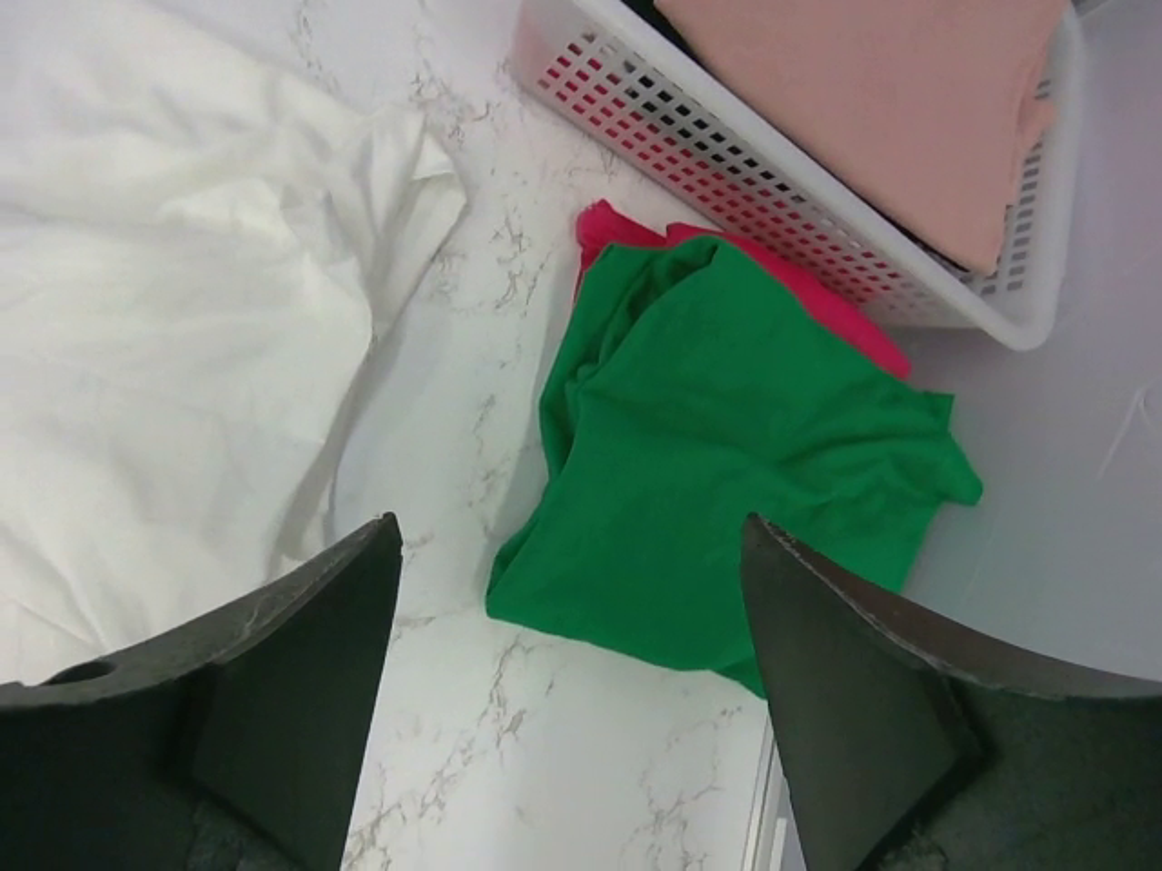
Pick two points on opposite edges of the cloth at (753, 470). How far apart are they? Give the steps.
Physical size ≈ 17.9 cm
Edges: (696, 668), (801, 307)
Size in pixels = √((801 − 696)² + (668 − 307)²) = 376 px
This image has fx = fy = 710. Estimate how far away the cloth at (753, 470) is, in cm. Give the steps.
Distance = focal length × physical size / size in pixels = 710 × 17.9 / 376 = 33.8 cm
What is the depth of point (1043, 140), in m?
0.43
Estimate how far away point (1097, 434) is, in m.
0.36
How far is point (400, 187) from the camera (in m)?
0.30
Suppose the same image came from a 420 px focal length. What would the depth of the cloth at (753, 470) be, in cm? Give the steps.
Distance = focal length × physical size / size in pixels = 420 × 17.9 / 376 = 20.0 cm
